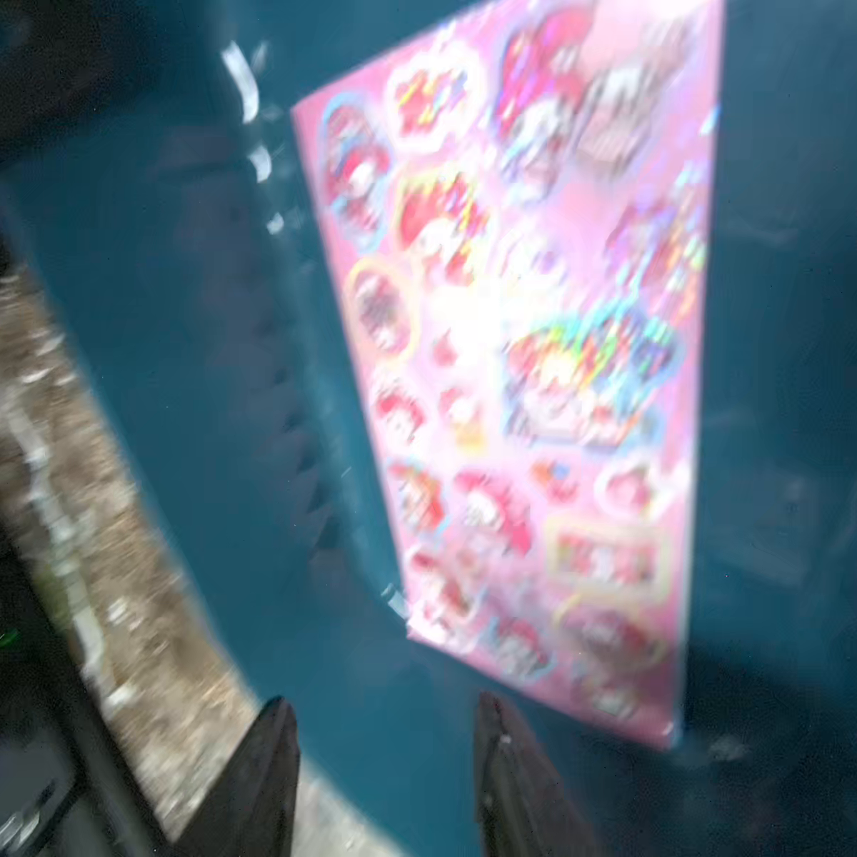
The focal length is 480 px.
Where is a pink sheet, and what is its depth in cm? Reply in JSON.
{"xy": [508, 153], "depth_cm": 10.3}
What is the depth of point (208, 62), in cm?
12.2
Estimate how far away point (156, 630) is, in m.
0.254
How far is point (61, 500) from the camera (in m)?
0.314
